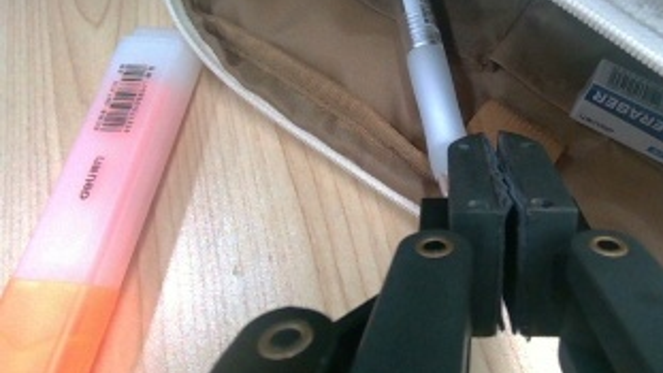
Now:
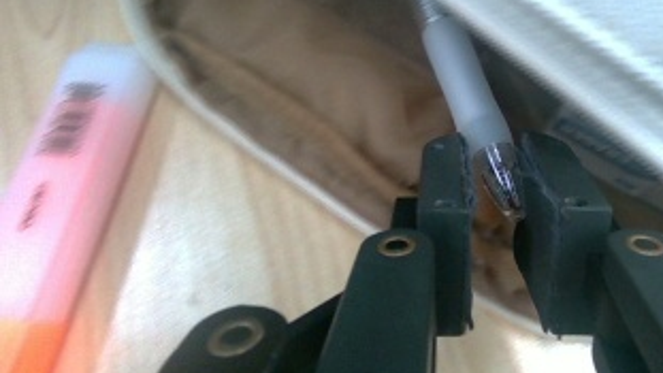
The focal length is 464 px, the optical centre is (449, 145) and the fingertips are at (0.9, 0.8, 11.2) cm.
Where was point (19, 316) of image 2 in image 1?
[80, 278]
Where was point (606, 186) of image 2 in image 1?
[636, 157]
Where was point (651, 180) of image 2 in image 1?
out of view
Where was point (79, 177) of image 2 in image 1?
[132, 151]
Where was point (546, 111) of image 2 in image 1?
[579, 81]
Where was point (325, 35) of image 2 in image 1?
[355, 17]
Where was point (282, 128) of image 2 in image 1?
[316, 106]
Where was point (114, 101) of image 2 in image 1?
[162, 80]
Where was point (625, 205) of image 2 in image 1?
[656, 176]
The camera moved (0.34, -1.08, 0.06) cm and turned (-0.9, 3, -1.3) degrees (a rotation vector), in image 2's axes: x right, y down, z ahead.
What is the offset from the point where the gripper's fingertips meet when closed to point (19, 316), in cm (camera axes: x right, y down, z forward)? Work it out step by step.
Match in image 1: (80, 278)
Lens distortion: small
Without the rotation = (80, 278) rotated by (0.9, -3, 1.3) degrees = (37, 267)
Disparity in y = 267 − 316 = -49 px
Pixels from centre = 267 − 145 = 122 px
Depth = (focal length × move down − pixels from centre × move ahead) ÷ disparity = (464 × (-1.08) − 122 × 0.06) ÷ (-49) = (-501.12 − 7.32) ÷ (-49) = -508.44 ÷ (-49) = 10.4 cm
Right of the camera = (x − centre x) × depth ÷ focal length = (19 − 449) × 10.4 ÷ 464 = -9.6 cm
Down from the camera = (y − centre y) × depth ÷ focal length = (316 − 145) × 10.4 ÷ 464 = 3.8 cm
Offset = (right, down, depth) − fingertips = (-9.6, 3.8, 10.4) − (0.9, 0.8, 11.2) = (-10.5, 3.0, -0.8) cm
Would the fingertips close on that exact spot? no
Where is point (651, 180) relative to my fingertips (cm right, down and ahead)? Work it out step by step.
Match in image 1: out of view, so can't triangulate
Depth ≈ 12.4 cm
Right of the camera = (x − centre x) × depth ÷ focal length = (651 − 449) × 12.4 ÷ 464 = 5.4 cm
Down from the camera = (y − centre y) × depth ÷ focal length = (180 − 145) × 12.4 ÷ 464 = 0.9 cm
Offset = (right, down, depth) − fingertips = (5.4, 0.9, 12.4) − (0.9, 0.8, 11.2) = (4.5, 0.1, 1.2) cm
Would the fingertips close on that exact spot? maybe
